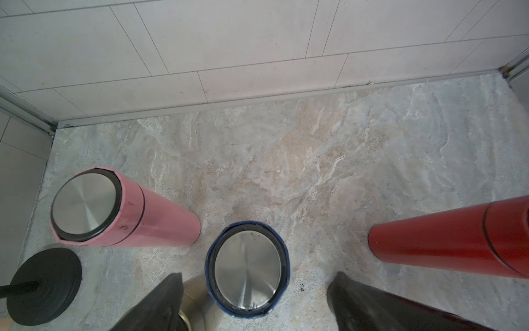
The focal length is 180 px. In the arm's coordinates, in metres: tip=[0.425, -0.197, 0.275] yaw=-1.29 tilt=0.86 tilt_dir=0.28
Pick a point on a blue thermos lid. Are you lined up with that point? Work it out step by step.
Blue thermos lid: at (247, 266)
Where the gripper would land, going straight down: (256, 271)
Offset right in the picture ≈ -0.006 m
Offset up in the picture ≈ 0.003 m
Picture right, in the arm's axes = (cos(yaw), sin(yaw)) = (cos(-1.29), sin(-1.29)) = (0.277, -0.961)
Picture up, in the arm's axes = (-sin(yaw), cos(yaw)) = (0.961, 0.277)
Move = offset right * picture right + offset up * picture up = -0.006 * (0.277, -0.961) + 0.003 * (0.961, 0.277) = (0.001, 0.007) m
New position = tip + move = (0.425, -0.197) + (0.001, 0.007) = (0.426, -0.190) m
Length of the move = sqrt(0.001^2 + 0.007^2) = 0.007 m
Lined up (within 0.02 m)? 0.007 < 0.02, so yes
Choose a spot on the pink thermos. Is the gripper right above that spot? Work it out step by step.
Pink thermos: at (126, 212)
Where the gripper would land, going straight down: (256, 271)
Offset right in the picture ≈ -0.113 m
Offset up in the picture ≈ 0.042 m
Picture right, in the arm's axes = (cos(yaw), sin(yaw)) = (cos(-1.29), sin(-1.29)) = (0.277, -0.961)
Picture up, in the arm's axes = (-sin(yaw), cos(yaw)) = (0.961, 0.277)
Move = offset right * picture right + offset up * picture up = -0.113 * (0.277, -0.961) + 0.042 * (0.961, 0.277) = (0.009, 0.120) m
New position = tip + move = (0.425, -0.197) + (0.009, 0.120) = (0.434, -0.077) m
Length of the move = sqrt(0.009^2 + 0.120^2) = 0.120 m
Lined up (within 0.02 m)? 0.120 >= 0.02, so no
